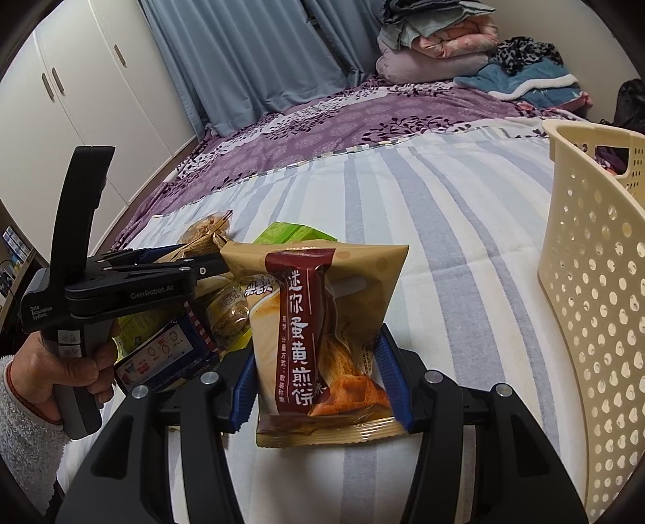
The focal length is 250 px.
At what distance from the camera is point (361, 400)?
8.9cm

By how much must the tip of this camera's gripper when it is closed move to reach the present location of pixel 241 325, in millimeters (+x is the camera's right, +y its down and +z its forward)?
(-62, 9, 50)

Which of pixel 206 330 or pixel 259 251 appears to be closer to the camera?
pixel 259 251

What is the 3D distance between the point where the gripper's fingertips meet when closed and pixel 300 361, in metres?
0.04

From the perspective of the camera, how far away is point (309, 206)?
301mm

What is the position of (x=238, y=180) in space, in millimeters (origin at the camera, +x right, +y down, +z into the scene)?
(-247, -251, 672)

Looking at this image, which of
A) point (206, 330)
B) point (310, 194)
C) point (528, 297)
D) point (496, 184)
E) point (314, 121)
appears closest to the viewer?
point (528, 297)

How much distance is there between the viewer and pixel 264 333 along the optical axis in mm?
95

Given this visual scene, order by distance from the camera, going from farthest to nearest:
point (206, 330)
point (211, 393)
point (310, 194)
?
point (310, 194)
point (206, 330)
point (211, 393)

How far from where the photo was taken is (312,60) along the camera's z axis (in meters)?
0.99

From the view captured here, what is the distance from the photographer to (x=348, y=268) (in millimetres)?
92

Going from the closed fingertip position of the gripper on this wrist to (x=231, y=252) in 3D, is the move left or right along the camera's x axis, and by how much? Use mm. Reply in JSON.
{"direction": "left", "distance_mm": 42}

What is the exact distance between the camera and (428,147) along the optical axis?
346 mm

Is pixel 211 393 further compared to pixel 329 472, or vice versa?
pixel 329 472

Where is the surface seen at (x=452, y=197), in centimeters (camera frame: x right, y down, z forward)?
(13.0, -6.8, 21.7)

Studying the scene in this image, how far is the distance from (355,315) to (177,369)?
0.16m

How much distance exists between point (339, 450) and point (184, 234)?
11.92 inches

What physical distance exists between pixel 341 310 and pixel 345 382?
0.098 feet

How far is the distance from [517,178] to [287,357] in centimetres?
29.3

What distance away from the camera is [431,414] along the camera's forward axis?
2.41 inches

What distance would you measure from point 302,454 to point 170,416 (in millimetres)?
88

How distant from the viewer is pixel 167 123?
1.02 metres

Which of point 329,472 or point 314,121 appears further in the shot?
point 314,121

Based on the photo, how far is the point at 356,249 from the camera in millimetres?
96

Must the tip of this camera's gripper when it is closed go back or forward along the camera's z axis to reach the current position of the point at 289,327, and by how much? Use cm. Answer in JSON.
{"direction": "back", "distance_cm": 4.1}

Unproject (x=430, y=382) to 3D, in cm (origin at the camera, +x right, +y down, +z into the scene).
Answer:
(3.7, 4.0, 7.2)
